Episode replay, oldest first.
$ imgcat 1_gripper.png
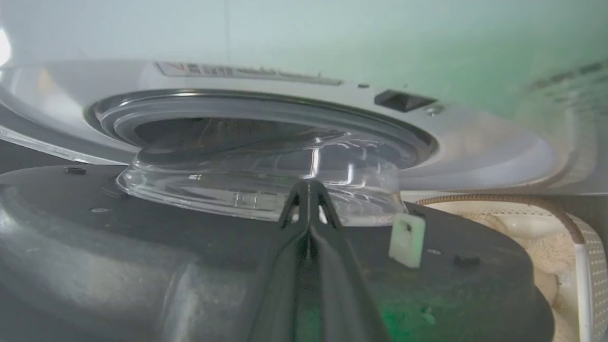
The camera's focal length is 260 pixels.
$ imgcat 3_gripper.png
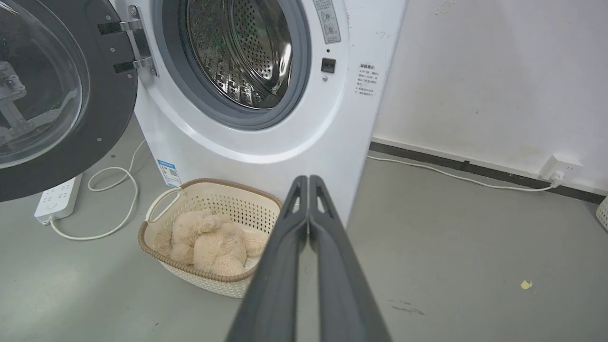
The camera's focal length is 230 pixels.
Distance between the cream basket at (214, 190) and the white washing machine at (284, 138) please roughly 28 centimeters
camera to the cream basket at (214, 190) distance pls roughly 64 centimeters
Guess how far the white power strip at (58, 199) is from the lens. roughly 72 centimeters
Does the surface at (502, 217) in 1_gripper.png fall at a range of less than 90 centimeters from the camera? yes
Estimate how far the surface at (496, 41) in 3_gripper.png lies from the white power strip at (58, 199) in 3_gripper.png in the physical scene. roughly 146 centimeters
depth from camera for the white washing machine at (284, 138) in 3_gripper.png roughly 50 centimeters
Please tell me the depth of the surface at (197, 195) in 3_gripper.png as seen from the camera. roughly 64 centimeters
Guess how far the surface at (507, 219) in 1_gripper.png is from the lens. roughly 43 centimeters
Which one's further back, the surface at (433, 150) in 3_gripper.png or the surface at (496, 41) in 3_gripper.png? the surface at (433, 150) in 3_gripper.png
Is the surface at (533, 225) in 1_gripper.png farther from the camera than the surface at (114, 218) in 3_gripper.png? no
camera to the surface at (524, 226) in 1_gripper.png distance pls roughly 43 centimeters
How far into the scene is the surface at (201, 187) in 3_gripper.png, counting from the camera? roughly 64 centimeters
